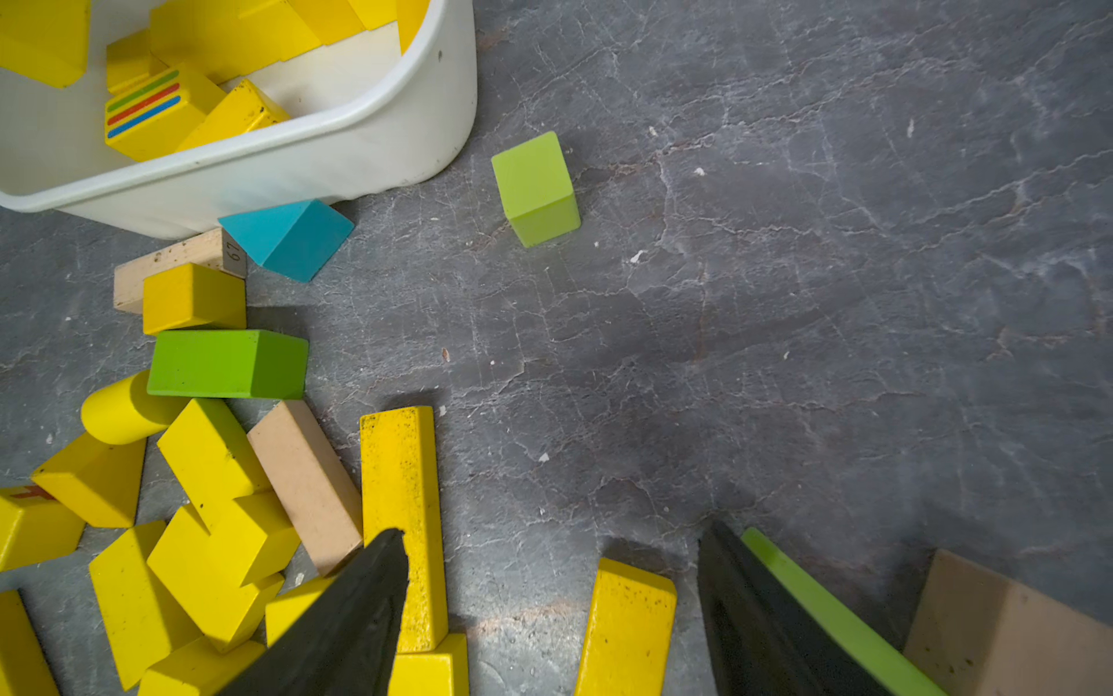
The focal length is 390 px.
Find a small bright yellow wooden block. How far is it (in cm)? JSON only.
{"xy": [628, 639], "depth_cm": 14.4}
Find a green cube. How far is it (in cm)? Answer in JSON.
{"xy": [531, 170], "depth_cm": 16.5}
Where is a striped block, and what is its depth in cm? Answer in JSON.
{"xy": [156, 114], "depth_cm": 21.5}
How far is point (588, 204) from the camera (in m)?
0.191
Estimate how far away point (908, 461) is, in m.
0.148
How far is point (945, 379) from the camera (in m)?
0.151
